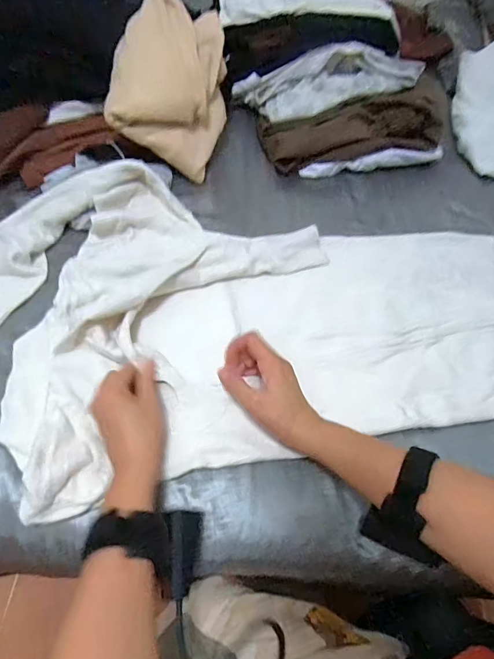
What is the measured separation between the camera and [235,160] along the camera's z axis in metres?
0.679

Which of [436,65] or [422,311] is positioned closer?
[422,311]

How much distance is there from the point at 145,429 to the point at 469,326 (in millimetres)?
416

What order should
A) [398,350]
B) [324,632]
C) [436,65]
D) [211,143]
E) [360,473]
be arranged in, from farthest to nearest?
[436,65] → [211,143] → [398,350] → [324,632] → [360,473]

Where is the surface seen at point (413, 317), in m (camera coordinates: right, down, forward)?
(0.210, -0.015, 0.525)

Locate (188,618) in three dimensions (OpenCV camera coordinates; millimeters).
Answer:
(-57, 282, 407)

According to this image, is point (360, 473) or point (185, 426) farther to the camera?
point (185, 426)

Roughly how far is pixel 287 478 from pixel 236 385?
4.48 inches

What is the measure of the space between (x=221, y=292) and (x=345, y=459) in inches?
10.20

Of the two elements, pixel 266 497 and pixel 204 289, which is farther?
pixel 204 289

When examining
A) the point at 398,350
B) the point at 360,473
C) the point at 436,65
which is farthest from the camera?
the point at 436,65

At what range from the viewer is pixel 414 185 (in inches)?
26.70

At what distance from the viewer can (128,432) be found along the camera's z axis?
1.238ft

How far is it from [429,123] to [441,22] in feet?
1.378

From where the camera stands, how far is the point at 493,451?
0.458 meters

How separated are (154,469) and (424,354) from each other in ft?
1.112

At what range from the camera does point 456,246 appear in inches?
24.05

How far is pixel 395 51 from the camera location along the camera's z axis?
74.4 centimetres

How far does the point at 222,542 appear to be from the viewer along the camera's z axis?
405 millimetres

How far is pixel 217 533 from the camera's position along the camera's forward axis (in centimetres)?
40.7

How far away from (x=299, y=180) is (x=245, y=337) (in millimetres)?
348

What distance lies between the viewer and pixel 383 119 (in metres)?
0.660

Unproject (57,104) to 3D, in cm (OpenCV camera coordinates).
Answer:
(-28.0, -33.2, 61.6)
